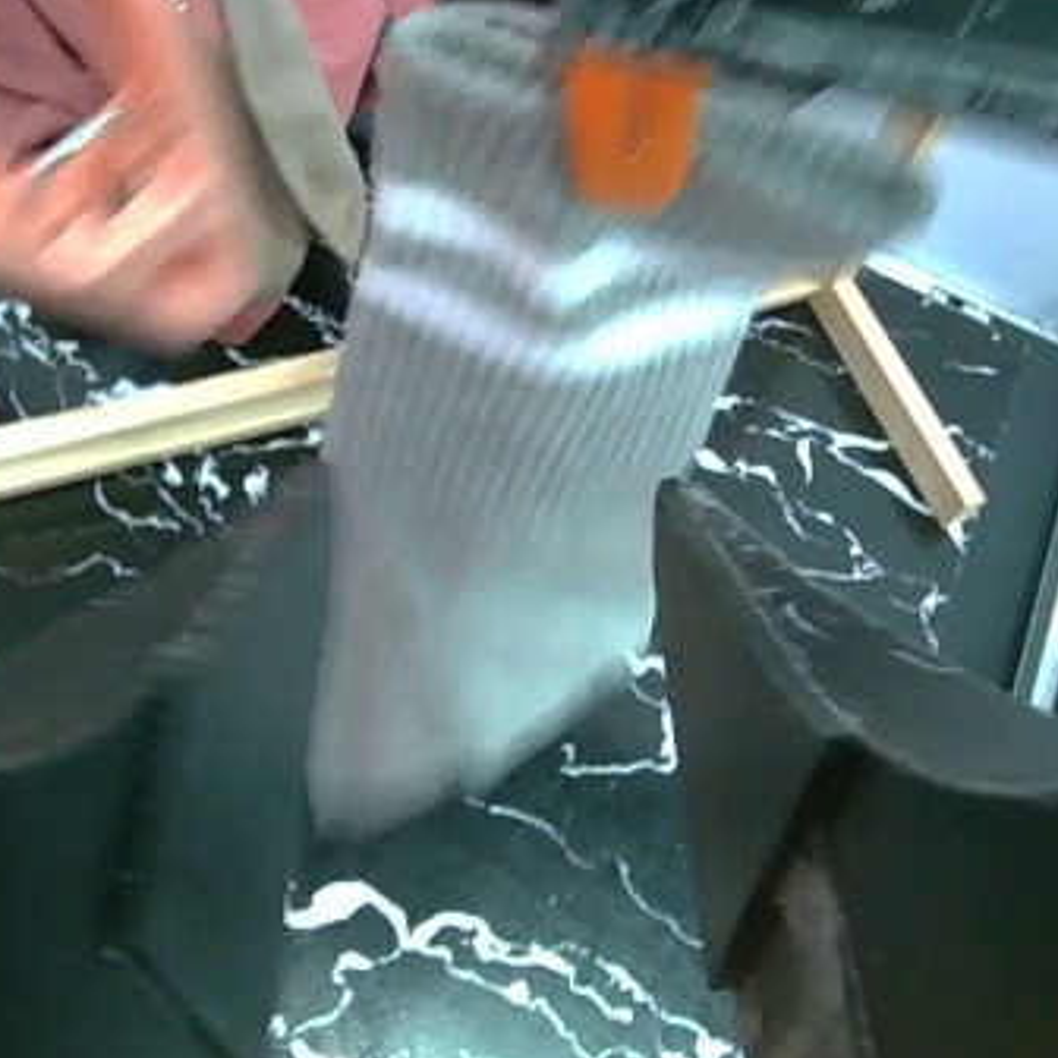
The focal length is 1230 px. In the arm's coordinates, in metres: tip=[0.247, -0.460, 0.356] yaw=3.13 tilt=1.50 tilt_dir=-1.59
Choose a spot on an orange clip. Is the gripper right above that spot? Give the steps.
Orange clip: pixel (625, 130)
Where the gripper would land: (498, 510)
Offset right in the picture ~ 0.008 m
Offset up in the picture ~ 0.029 m
Picture right, in the arm's axes = (cos(yaw), sin(yaw)) = (cos(3.13), sin(3.13)) = (-1.000, 0.012)
Picture up, in the arm's axes = (-sin(yaw), cos(yaw)) = (-0.012, -1.000)
Move = offset right * picture right + offset up * picture up = 0.008 * (-1.000, 0.012) + 0.029 * (-0.012, -1.000) = (-0.008, -0.029) m
New position = tip + move = (0.247, -0.460) + (-0.008, -0.029) = (0.239, -0.489) m
Distance to move = sqrt((-0.008)**2 + (-0.029)**2) = 0.030 m
Lined up (within 0.02 m)? 0.030 >= 0.02, so no
